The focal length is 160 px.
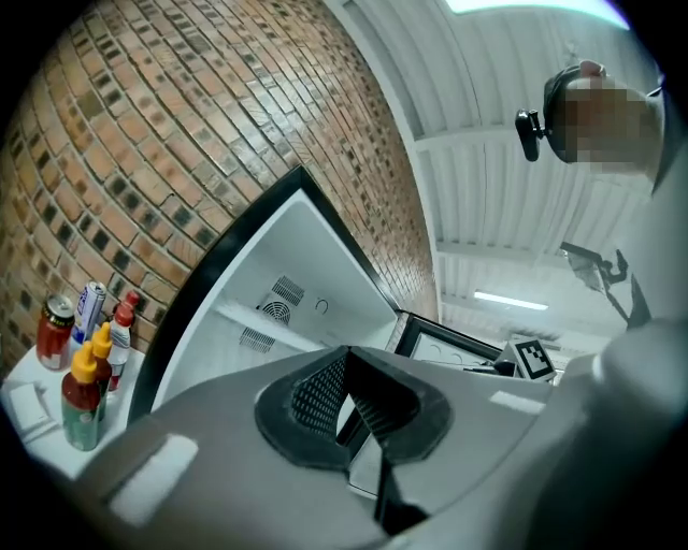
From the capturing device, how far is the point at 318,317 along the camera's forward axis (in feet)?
1.57

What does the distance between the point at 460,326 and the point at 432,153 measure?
4.65 metres

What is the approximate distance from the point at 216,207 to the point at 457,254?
8.371 feet

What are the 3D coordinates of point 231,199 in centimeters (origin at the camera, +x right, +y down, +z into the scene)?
(-31.3, -19.9, 37.1)

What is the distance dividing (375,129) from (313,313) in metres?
1.02

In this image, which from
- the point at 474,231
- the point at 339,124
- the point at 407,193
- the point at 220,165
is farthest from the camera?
the point at 474,231

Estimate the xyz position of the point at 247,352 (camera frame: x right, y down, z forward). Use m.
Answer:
(-0.234, 0.196, 0.331)

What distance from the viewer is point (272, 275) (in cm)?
36.4

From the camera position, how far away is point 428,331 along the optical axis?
356 millimetres

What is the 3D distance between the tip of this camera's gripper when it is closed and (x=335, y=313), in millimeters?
405

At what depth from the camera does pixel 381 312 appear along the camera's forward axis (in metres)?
0.39

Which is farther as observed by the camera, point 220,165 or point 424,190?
point 424,190

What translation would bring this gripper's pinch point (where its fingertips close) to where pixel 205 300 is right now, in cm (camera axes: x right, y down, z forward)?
(-13.1, -2.8, 0.6)

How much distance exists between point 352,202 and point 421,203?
1025 millimetres

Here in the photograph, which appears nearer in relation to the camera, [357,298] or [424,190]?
[357,298]

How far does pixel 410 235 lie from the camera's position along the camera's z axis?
4.201 ft

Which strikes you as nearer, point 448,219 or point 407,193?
point 407,193

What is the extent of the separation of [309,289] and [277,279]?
97mm

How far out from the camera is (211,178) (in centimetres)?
31.8

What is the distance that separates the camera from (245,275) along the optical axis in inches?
12.49

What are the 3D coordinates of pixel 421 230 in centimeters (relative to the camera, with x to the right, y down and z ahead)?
(75.5, -40.8, 150.0)

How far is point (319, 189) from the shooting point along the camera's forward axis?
0.19m

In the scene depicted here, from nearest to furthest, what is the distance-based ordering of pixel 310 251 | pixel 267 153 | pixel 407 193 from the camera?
pixel 310 251 < pixel 267 153 < pixel 407 193

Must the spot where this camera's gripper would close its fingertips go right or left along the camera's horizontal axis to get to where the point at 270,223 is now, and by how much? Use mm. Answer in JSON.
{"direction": "left", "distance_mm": 84}

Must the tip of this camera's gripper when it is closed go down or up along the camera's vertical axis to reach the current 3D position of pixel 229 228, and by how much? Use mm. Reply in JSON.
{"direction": "up", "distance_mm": 93}

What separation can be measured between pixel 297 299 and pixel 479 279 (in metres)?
3.15

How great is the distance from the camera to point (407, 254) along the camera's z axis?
130.7 cm
